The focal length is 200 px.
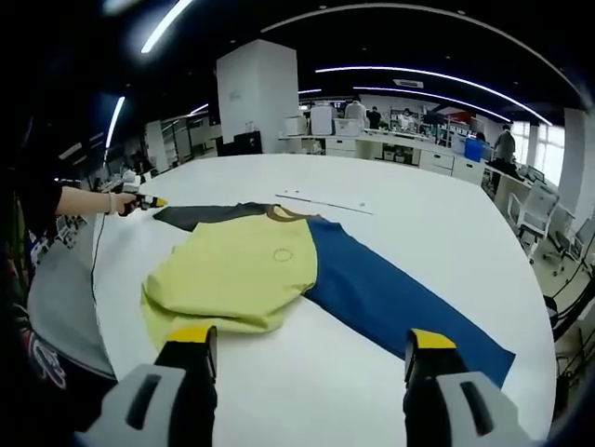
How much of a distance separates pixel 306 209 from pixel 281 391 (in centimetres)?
38.6

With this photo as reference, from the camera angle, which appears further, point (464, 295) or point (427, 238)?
point (427, 238)

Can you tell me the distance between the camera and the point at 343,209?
1.500ft

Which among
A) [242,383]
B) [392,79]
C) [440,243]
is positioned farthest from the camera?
[392,79]

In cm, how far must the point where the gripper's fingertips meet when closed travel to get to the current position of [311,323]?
9.7

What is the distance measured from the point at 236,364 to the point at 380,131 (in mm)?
5038

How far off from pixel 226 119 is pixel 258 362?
344.1cm

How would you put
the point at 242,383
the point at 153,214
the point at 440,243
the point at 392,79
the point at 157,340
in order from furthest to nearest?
the point at 392,79 → the point at 153,214 → the point at 440,243 → the point at 157,340 → the point at 242,383

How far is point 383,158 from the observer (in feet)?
13.640

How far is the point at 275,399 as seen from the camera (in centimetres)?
13.9

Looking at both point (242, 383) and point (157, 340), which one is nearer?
point (242, 383)

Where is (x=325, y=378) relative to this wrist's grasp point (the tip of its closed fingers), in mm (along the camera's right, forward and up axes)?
(6, 29, -81)

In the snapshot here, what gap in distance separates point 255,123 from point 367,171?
2408mm

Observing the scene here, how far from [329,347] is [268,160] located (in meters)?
1.036

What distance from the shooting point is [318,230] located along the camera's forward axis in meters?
0.363

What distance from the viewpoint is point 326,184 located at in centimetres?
61.0

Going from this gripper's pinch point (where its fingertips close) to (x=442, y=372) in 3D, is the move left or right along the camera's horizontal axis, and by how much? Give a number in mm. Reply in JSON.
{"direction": "right", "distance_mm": 45}

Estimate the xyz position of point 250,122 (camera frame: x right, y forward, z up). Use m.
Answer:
(-0.848, 2.437, 1.714)

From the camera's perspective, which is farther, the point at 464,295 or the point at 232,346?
the point at 464,295

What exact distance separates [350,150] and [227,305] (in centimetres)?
225.5

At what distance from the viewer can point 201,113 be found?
4491 mm

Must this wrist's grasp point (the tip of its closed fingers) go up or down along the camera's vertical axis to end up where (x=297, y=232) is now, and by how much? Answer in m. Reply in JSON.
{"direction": "up", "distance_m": 0.068}

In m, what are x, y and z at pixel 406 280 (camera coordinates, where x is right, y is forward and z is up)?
(0.141, 0.253, -0.060)

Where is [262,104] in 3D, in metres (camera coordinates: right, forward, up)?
(-0.656, 2.295, 1.931)

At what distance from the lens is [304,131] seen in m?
2.403

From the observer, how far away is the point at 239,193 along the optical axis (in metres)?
0.603

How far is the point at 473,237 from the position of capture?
0.329 m
